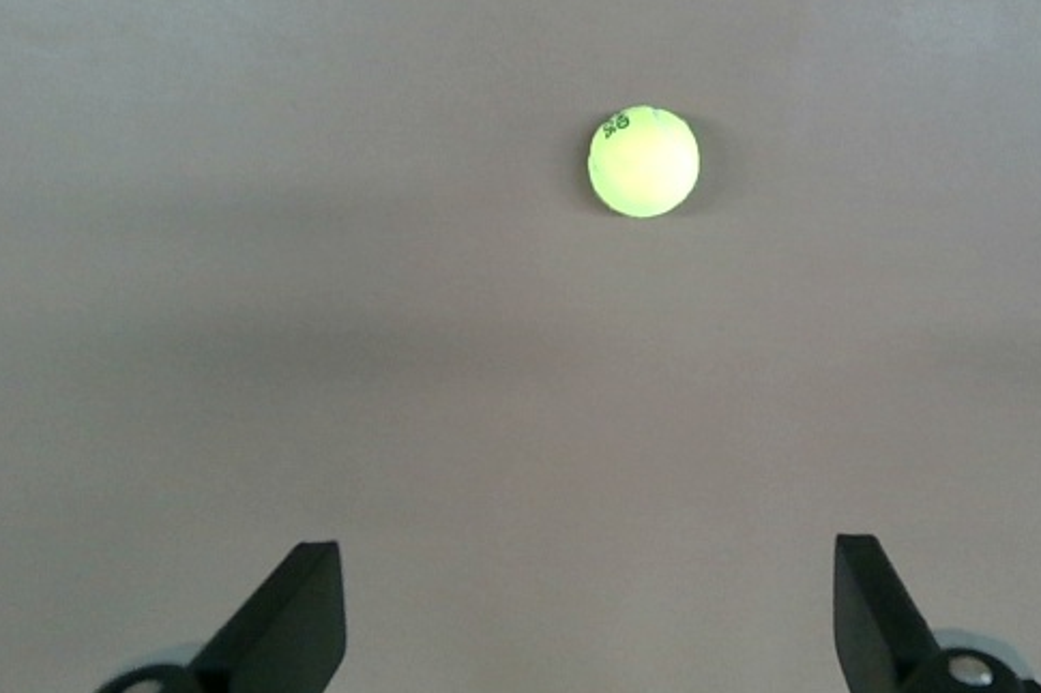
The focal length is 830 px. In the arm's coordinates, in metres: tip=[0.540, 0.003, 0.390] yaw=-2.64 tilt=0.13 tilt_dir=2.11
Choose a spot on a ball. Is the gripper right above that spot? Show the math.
Ball: pixel (642, 159)
Spot straight below the gripper: (626, 217)
Error right in the image ≈ 0.010 m
Error up in the image ≈ 0.040 m
Image right, in the arm's axes = (cos(yaw), sin(yaw)) = (cos(-2.64), sin(-2.64)) = (-0.877, -0.481)
Image up, in the arm's axes = (-sin(yaw), cos(yaw)) = (0.481, -0.877)
Move = error right * image right + error up * image up = 0.010 * (-0.877, -0.481) + 0.040 * (0.481, -0.877) = (0.010, -0.040) m
Target = tip + move = (0.540, 0.003) + (0.010, -0.040) = (0.550, -0.037) m
Distance to move = sqrt(0.010^2 + (-0.040)^2) = 0.041 m
Lined up (within 0.02 m)? 0.041 >= 0.02, so no
